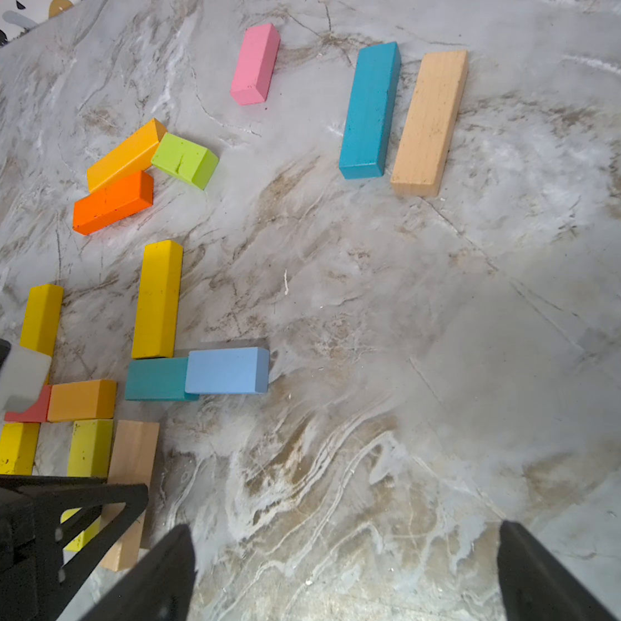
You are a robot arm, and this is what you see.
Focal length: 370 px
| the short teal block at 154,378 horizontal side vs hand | left |
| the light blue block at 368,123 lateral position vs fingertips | right: 12 millimetres |
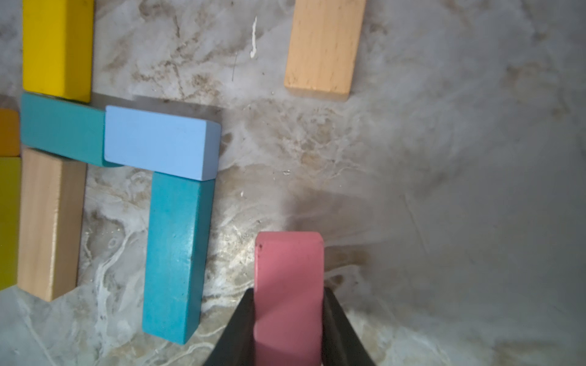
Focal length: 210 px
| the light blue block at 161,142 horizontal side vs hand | left |
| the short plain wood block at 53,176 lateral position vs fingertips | left: 140 millimetres |
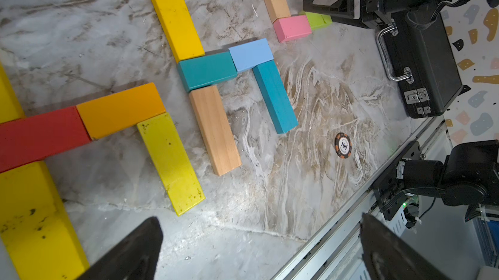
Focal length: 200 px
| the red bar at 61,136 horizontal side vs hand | left |
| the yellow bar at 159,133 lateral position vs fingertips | left: 94 millimetres |
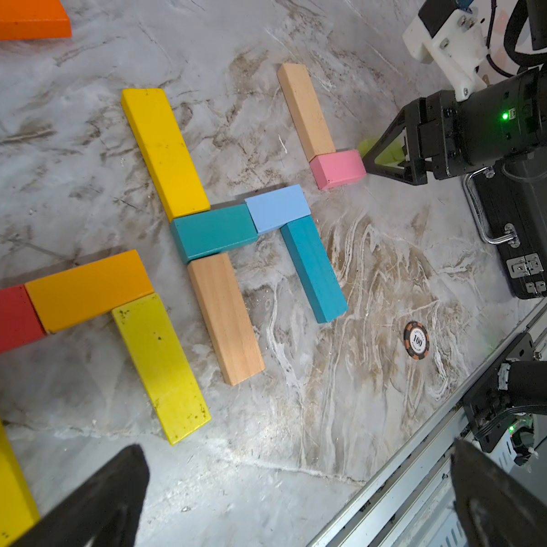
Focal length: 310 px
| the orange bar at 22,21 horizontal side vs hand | left |
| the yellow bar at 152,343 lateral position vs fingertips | left: 93 millimetres |
